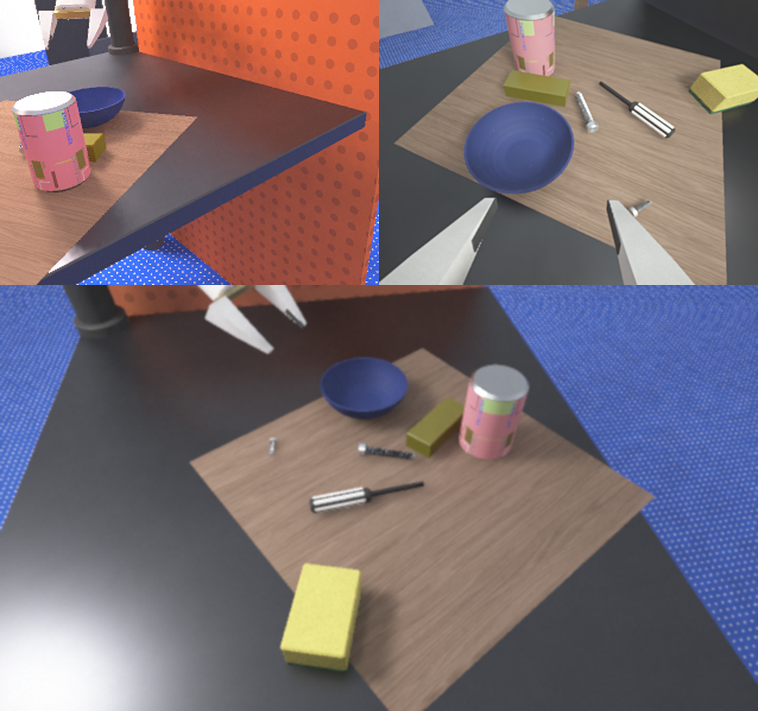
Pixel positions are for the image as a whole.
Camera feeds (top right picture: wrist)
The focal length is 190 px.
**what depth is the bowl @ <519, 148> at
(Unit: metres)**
0.271 metres

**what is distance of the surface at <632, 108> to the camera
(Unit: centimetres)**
30.9 centimetres

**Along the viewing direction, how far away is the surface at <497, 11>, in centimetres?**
199.3 centimetres

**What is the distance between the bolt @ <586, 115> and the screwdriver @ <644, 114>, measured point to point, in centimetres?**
9.1 centimetres

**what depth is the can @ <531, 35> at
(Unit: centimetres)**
28.2 centimetres

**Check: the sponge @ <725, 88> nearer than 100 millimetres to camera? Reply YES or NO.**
NO

